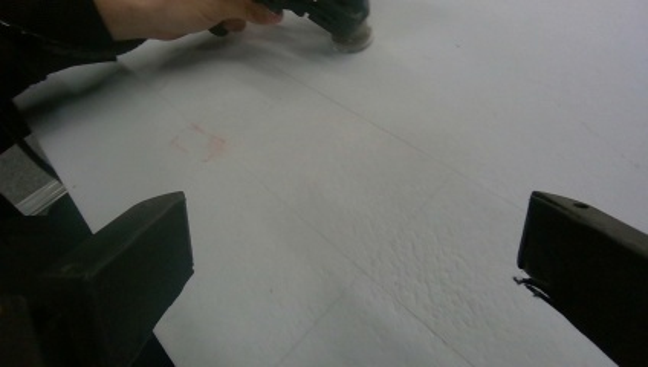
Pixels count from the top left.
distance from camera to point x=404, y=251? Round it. 0.20 m
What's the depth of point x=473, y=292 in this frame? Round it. 0.18 m
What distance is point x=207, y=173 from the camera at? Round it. 0.25 m
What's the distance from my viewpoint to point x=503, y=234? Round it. 0.19 m
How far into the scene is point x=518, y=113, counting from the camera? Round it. 0.24 m
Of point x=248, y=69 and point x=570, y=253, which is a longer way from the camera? point x=248, y=69
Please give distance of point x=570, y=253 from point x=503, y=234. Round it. 0.13 m
